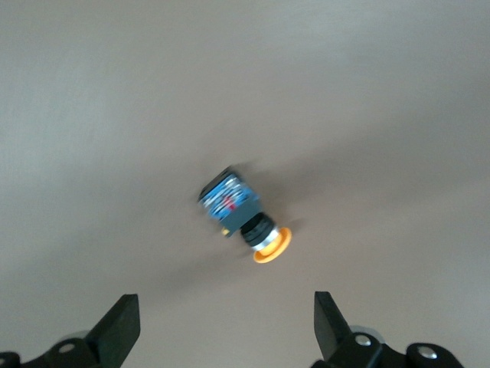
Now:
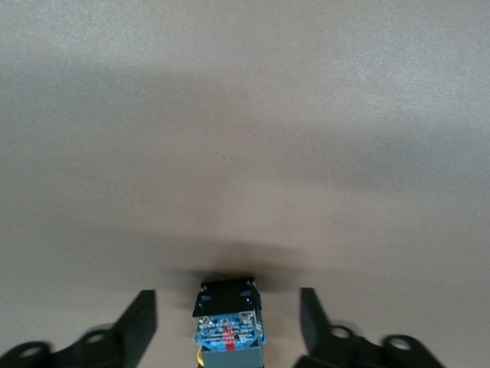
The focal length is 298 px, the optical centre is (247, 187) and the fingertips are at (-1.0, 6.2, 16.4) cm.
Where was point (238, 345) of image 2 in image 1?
[235, 203]
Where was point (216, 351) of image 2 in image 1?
[225, 216]
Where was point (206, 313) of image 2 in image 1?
[204, 195]
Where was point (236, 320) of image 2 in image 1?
[225, 187]
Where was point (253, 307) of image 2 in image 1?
[232, 173]
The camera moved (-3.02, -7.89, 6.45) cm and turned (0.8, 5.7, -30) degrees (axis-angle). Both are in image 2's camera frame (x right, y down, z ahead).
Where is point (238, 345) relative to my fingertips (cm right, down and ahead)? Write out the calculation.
Same point in image 1: (235, 203)
Lens distortion: small
With the camera's turn undone = (235, 203) rotated by (-0.8, -5.7, 30) degrees = (199, 191)
Disparity in y = 191 - 345 = -154 px
Pixels from centre = 191 - 187 = 4 px
Depth = (focal length · move down - pixels from centre · move ahead) / disparity = (298 · (-7.89) - 4 · 6.45) / (-154) = (-2351.22 - 25.8) / (-154) = -2377.02 / (-154) = 15.4 cm
Right of the camera = (x - centre x) · depth / focal length = (238 - 247) · 15.4 / 298 = -0.5 cm
Down from the camera = (y - centre y) · depth / focal length = (345 - 187) · 15.4 / 298 = 8.2 cm
Offset = (right, down, depth) - fingertips = (-0.5, 8.2, 15.4) - (-1.0, 6.2, 16.4) = (0.5, 2.0, -1.0) cm
Between the fingers? no
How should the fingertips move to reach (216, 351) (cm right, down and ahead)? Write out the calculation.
Same point in image 1: (225, 216)
Lens distortion: small
With the camera's turn undone = (225, 216) rotated by (-0.8, -5.7, 30) degrees = (183, 198)
Disparity in y = 198 - 351 = -153 px
Pixels from centre = 198 - 187 = 11 px
Depth = (focal length · move down - pixels from centre · move ahead) / disparity = (298 · (-7.89) - 11 · 6.45) / (-153) = (-2351.22 - 70.95) / (-153) = -2422.17 / (-153) = 15.8 cm
Right of the camera = (x - centre x) · depth / focal length = (216 - 247) · 15.8 / 298 = -1.6 cm
Down from the camera = (y - centre y) · depth / focal length = (351 - 187) · 15.8 / 298 = 8.7 cm
Offset = (right, down, depth) - fingertips = (-1.6, 8.7, 15.8) - (-1.0, 6.2, 16.4) = (-0.6, 2.5, -0.6) cm
Between the fingers? no
